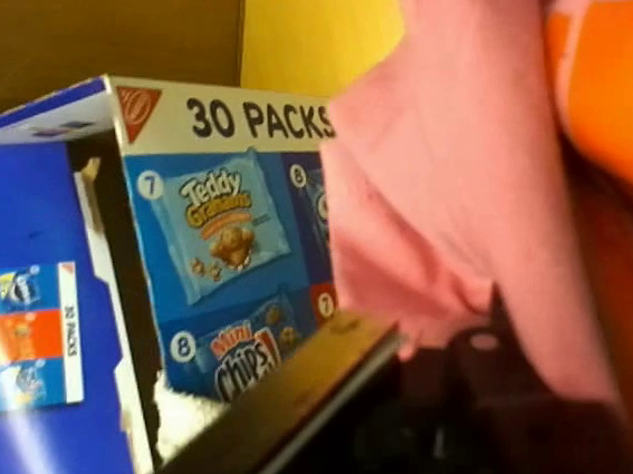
more remote of pixel (558,219) and pixel (370,121) - Pixel (370,121)
pixel (476,396) depth value - 107 millimetres
d(pixel (69,322), pixel (370,121)) - 392 millimetres
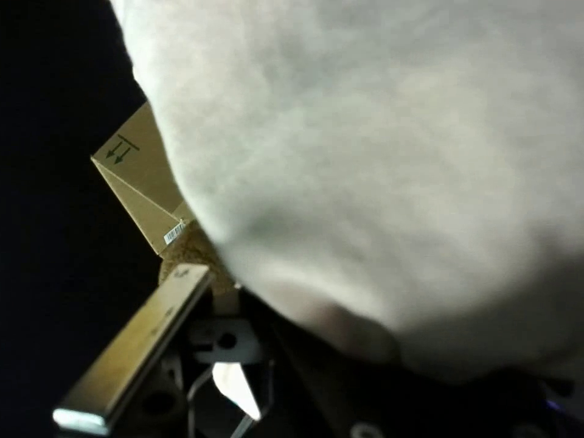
more remote of pixel (43,364) and pixel (146,366) - Pixel (43,364)
pixel (101,322) depth value - 1160 millimetres
d(pixel (20,179), pixel (83,349)) - 456 millimetres
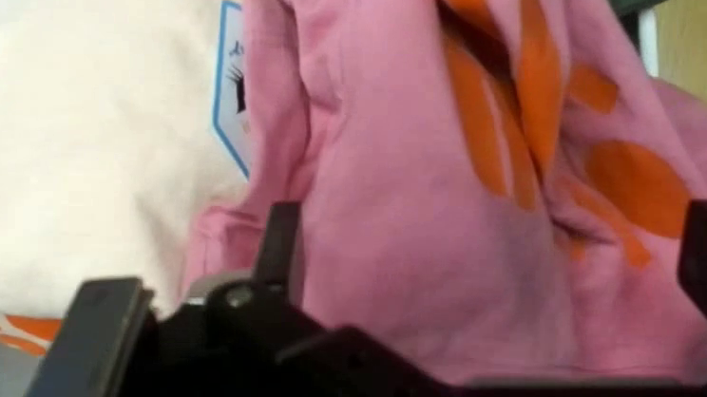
more remote of pixel (208,297) and pixel (343,389) - Pixel (208,297)
pixel (308,259) depth value - 156 millimetres
d(pixel (473,388), pixel (343,389)) - 21 millimetres
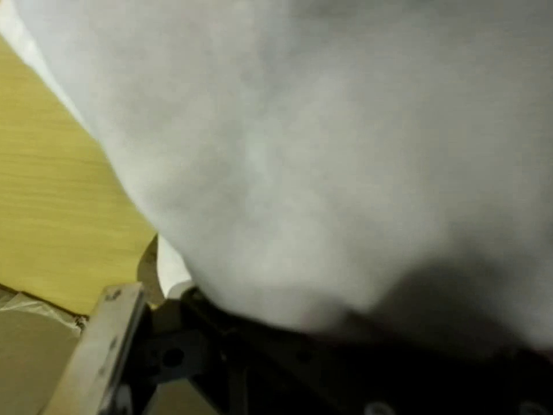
more remote of pixel (120,324) and pixel (5,181) - Pixel (5,181)
pixel (390,233) depth value - 107 millimetres
d(pixel (466,256), pixel (120,324)) - 86 millimetres
